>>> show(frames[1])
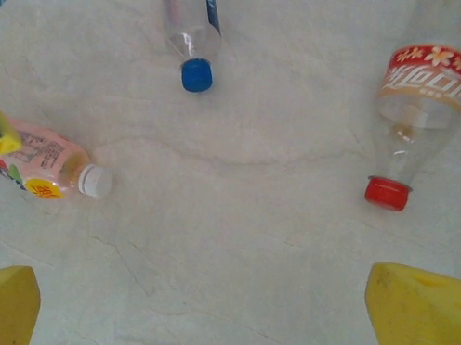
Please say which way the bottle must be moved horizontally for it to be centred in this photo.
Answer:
Left.
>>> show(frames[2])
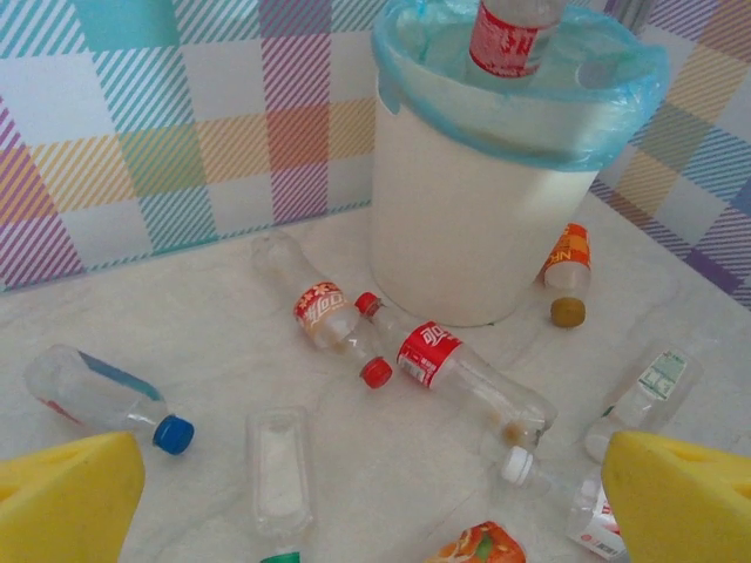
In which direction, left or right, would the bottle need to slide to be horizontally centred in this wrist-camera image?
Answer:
Right.
